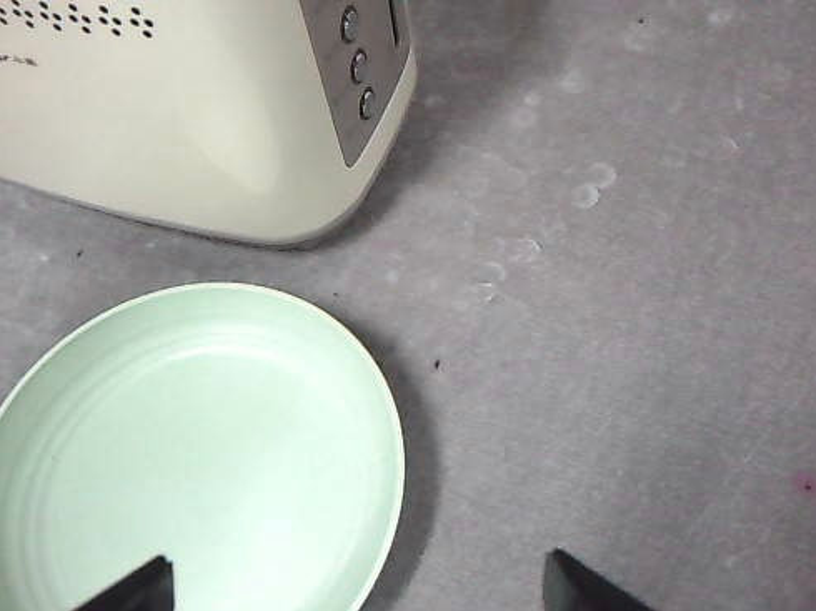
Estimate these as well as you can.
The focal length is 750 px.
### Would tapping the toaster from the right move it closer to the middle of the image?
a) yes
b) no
b

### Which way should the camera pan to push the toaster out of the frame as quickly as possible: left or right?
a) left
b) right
b

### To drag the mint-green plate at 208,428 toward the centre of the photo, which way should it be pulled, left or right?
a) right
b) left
a

